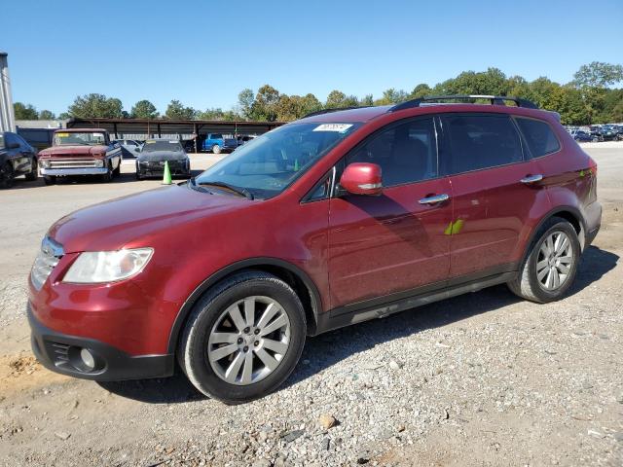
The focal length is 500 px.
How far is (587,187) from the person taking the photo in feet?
16.2

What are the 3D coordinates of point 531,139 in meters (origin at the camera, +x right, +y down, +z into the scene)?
(2.01, -0.86, 4.54)

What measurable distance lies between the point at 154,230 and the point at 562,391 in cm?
271

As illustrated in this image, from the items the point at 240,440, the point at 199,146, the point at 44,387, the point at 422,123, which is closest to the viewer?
the point at 240,440

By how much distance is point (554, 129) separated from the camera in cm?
479

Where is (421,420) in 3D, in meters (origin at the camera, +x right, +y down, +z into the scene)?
(0.64, 1.08, 2.87)

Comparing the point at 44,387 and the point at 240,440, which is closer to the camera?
the point at 240,440

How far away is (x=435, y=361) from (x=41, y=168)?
49.6 ft

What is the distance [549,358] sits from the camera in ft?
11.8

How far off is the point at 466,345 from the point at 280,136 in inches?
88.1

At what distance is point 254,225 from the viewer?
3020 millimetres

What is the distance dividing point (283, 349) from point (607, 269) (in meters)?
4.50

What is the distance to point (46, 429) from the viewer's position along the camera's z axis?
2.81 meters

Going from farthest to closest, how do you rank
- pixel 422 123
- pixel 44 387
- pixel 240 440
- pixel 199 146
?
pixel 199 146 > pixel 422 123 > pixel 44 387 > pixel 240 440

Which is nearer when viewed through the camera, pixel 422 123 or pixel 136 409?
pixel 136 409

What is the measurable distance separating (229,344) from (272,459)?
28.5 inches

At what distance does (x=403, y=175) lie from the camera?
3.69 m

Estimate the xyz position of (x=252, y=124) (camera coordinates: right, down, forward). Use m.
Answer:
(-6.20, -11.53, 52.19)

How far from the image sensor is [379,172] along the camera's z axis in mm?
3207

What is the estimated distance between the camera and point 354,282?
3424 mm

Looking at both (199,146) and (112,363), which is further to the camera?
(199,146)

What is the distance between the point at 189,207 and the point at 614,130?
6867 centimetres

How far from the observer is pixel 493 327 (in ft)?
13.6
